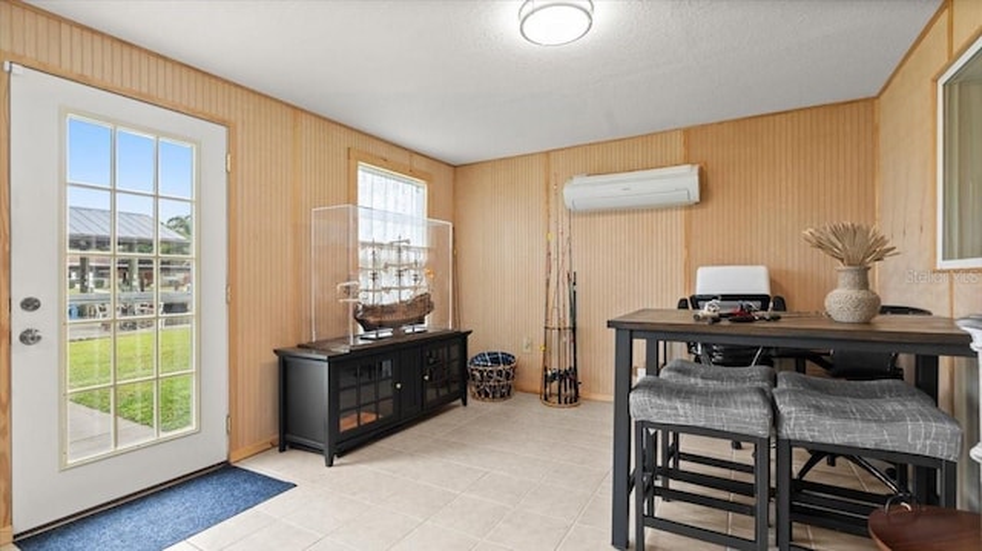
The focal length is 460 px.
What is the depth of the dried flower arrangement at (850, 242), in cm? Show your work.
Endpoints: (810, 246), (896, 246)
True size ≈ 32.1 cm
Size in pixels = 896 - 810 = 86 px
Depth = focal length · true size / size in pixels = 460 · 32.1 / 86 = 171.7 cm
